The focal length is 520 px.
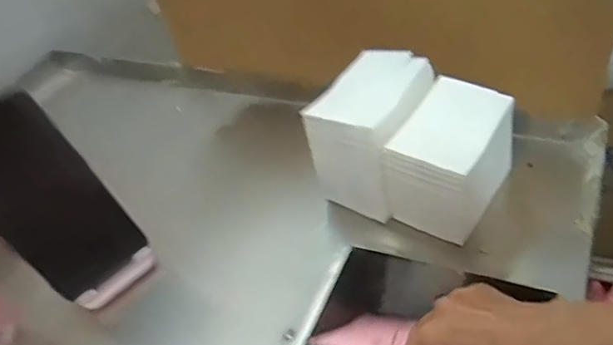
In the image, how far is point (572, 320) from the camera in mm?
317

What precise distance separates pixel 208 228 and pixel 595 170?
453 mm

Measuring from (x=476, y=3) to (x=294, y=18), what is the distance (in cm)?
18.7

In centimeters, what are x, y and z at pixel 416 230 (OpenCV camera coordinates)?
(9.9, 5.1, 44.6)

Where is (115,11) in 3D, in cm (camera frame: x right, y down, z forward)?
(-27.1, -23.6, 81.6)

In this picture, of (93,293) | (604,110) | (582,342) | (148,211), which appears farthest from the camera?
(148,211)

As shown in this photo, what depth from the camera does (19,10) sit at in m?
0.734

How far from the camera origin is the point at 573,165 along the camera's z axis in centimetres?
45.6

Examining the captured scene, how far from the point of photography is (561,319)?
12.63 inches

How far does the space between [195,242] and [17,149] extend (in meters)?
0.285

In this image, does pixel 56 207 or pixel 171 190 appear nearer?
pixel 56 207

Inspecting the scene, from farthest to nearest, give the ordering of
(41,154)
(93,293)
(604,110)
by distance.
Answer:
(604,110), (93,293), (41,154)

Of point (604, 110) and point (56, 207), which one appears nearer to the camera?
point (56, 207)

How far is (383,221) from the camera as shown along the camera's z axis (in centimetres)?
45.5

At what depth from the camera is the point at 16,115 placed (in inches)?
16.03

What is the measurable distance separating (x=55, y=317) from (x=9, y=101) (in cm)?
20.8

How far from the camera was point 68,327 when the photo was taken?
517mm

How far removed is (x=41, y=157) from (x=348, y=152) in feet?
0.749

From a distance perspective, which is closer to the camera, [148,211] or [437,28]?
[437,28]

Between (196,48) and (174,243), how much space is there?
0.769ft

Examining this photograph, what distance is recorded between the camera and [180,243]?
665 mm

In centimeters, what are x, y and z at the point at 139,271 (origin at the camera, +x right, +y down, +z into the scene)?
(-14.2, 8.7, 48.5)

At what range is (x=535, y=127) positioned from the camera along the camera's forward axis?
49.8 centimetres
